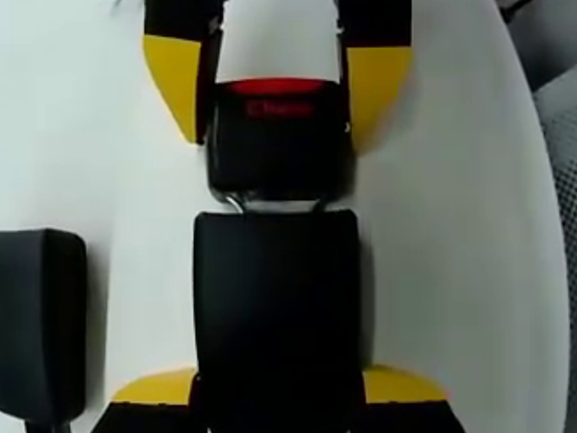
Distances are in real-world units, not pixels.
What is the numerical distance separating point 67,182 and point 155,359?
0.285 feet

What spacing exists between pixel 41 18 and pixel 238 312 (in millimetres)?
219

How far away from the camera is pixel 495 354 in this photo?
0.128 meters

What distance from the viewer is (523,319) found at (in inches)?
5.16

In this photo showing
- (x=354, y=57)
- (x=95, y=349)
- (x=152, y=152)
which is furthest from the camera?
(x=152, y=152)

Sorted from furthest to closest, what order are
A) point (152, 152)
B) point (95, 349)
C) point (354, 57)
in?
point (152, 152)
point (95, 349)
point (354, 57)

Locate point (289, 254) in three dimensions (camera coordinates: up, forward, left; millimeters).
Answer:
(-11, 109, 0)

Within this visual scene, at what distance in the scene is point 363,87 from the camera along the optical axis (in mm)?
115

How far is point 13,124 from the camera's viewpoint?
154 millimetres

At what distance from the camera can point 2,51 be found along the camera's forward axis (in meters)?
0.167

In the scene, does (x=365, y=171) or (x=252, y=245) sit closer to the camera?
(x=252, y=245)

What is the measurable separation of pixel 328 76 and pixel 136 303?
0.126 m

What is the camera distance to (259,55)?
161 millimetres

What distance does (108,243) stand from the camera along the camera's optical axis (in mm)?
139

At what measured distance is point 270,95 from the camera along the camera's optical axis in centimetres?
12.5

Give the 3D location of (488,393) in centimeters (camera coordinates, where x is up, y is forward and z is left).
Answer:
(-7.3, 12.4, -8.1)

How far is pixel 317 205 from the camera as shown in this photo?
0.137 m

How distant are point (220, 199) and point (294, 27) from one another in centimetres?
9.5

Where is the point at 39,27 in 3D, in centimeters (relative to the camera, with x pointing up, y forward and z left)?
(11.5, 17.1, 15.5)

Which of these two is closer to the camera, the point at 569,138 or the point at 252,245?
the point at 252,245

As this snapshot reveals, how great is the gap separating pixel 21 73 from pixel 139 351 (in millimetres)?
168

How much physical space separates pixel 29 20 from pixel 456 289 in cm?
28.4
